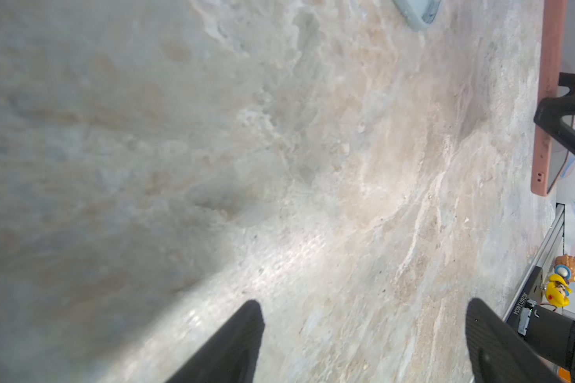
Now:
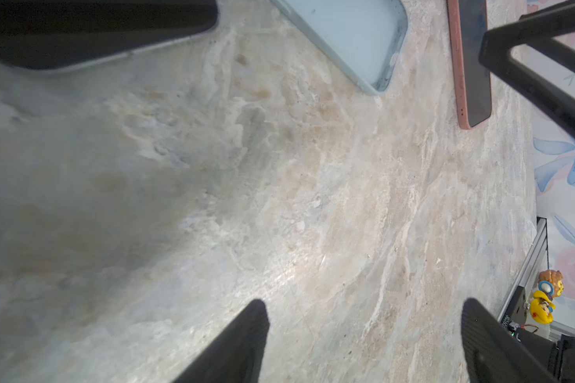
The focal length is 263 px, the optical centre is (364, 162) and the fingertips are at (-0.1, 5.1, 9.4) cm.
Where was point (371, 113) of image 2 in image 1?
[414, 49]
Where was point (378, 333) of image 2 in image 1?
[410, 278]
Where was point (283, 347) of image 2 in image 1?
[326, 268]
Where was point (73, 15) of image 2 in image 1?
out of view
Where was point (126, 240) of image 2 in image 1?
[189, 116]
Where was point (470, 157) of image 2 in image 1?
[501, 121]
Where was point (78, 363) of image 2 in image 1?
[141, 233]
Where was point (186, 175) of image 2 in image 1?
[246, 65]
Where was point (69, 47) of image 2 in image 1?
out of view
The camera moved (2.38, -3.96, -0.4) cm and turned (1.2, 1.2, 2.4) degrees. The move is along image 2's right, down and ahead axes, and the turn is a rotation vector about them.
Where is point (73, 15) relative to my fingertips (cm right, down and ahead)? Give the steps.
Same point in image 1: out of view, so can't triangulate
Estimated depth ≈ 8.6 cm
Right of the camera ≈ -9.5 cm
Down from the camera ≈ -4.5 cm
Offset = (right, down, depth) - fingertips = (-9.5, -4.5, 8.6) - (-0.1, 5.1, 9.4) = (-9.4, -9.6, -0.8) cm
Would closing now pinch that exact spot? no
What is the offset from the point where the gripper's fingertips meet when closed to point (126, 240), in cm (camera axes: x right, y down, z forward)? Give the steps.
Same point in image 1: (189, 116)
Lens distortion: small
With the camera's turn undone = (189, 116) rotated by (-1.2, -1.2, -2.4) degrees = (180, 129)
Disparity in y = 129 - 240 = -111 px
Pixels from centre = 129 - 162 = -33 px
Depth = (focal length × move down - pixels from centre × move ahead) / disparity = (263 × (-3.96) - (-33) × (-0.4)) / (-111) = (-1041.48 - 13.2) / (-111) = -1054.68 / (-111) = 9.5 cm
Right of the camera ≈ -8.6 cm
Down from the camera ≈ 2.6 cm
Offset = (right, down, depth) - fingertips = (-8.6, 2.6, 9.5) - (-0.1, 5.1, 9.4) = (-8.5, -2.5, 0.1) cm
Would closing now pinch that exact spot? no
